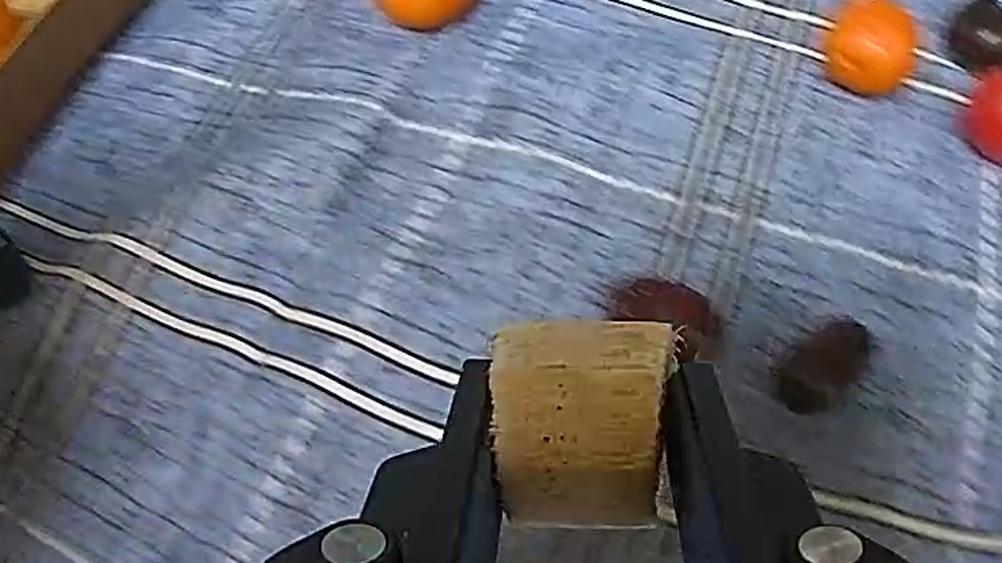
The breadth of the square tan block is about 2 cm.
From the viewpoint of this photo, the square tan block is 10 cm away.
